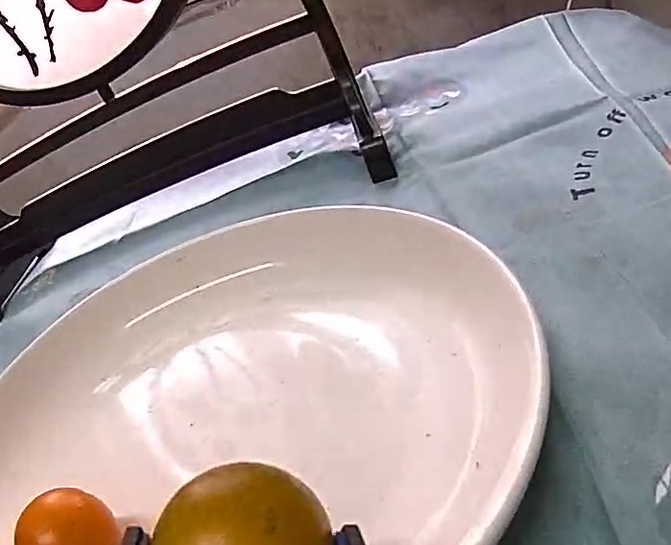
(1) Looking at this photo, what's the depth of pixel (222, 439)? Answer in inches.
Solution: 8.6 in
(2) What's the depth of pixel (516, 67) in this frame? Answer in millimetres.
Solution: 463 mm
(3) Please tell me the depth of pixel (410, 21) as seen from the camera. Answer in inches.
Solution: 38.3 in
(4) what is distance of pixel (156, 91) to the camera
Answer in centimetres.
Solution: 41.9 cm
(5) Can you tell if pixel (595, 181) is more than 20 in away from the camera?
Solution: no
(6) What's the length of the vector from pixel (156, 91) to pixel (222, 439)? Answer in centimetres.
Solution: 29.9 cm
